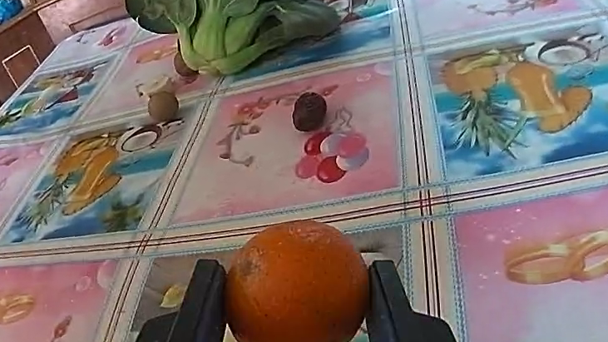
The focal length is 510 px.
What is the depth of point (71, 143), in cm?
37.6
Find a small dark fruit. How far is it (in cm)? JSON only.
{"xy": [308, 113], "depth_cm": 27.7}
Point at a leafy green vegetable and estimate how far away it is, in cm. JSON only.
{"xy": [229, 15], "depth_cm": 35.3}
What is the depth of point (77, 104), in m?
0.438
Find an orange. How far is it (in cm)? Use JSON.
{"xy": [299, 285], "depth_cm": 10.2}
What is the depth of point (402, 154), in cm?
24.2
